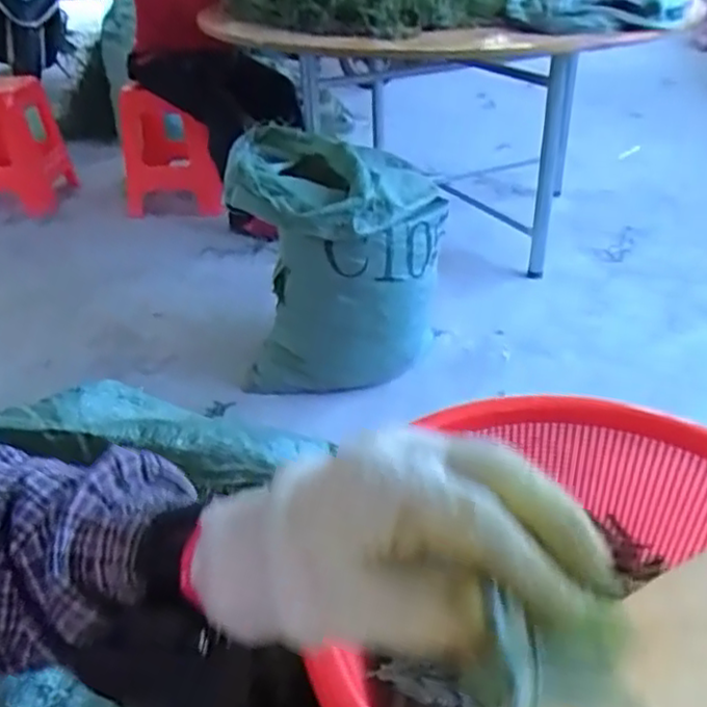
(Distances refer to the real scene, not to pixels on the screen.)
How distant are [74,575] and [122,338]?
1.810 metres

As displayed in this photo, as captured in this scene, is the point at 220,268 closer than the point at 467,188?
Yes

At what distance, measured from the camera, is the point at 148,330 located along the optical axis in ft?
6.663

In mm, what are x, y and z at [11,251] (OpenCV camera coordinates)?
(-1173, -352, 2451)

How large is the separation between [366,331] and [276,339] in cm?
24.0

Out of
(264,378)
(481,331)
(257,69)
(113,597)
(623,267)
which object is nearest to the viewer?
(113,597)

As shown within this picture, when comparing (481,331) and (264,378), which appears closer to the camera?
(264,378)

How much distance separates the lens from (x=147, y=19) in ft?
6.301

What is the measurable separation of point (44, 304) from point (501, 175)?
5.322ft

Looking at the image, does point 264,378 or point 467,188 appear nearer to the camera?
point 264,378

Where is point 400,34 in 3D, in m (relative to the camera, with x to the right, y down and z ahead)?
(0.104, -0.698, 1.564)

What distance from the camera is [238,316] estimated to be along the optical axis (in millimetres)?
2075

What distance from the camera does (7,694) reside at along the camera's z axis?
528 mm

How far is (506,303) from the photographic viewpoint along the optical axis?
76.78 inches

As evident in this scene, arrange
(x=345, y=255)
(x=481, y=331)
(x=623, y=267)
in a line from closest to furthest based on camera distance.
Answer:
1. (x=345, y=255)
2. (x=481, y=331)
3. (x=623, y=267)

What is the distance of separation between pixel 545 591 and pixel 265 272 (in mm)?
1975

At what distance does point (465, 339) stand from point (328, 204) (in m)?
0.678

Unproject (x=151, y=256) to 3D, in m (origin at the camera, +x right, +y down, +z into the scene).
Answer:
(-0.657, -0.316, 2.318)

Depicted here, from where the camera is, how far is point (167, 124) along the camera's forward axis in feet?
7.975

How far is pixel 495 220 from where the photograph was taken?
2192 mm

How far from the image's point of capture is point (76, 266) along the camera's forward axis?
2.359 metres

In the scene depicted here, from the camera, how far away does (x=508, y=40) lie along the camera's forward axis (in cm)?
154.0

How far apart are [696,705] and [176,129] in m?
2.429
